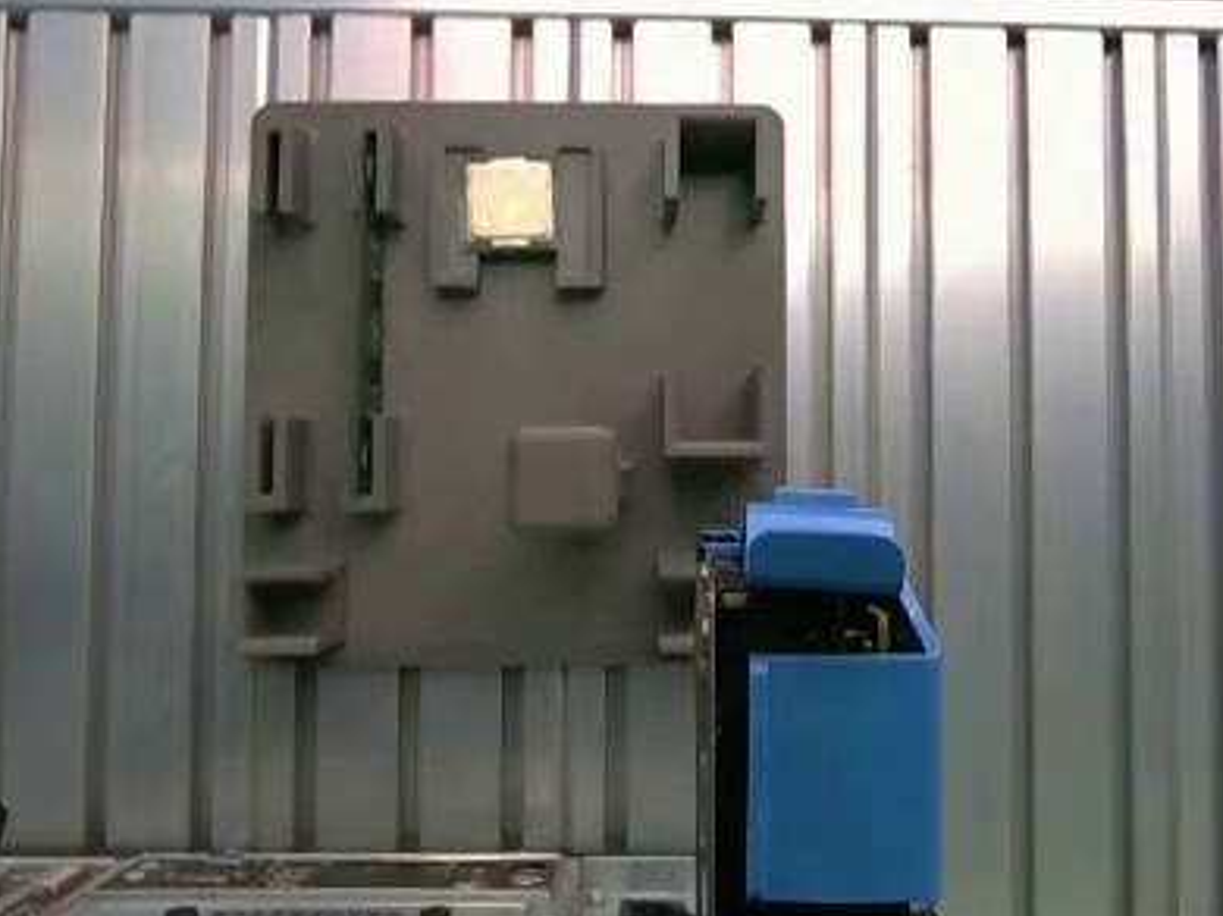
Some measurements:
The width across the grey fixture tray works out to 0.204 m.
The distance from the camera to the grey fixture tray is 0.477 m.
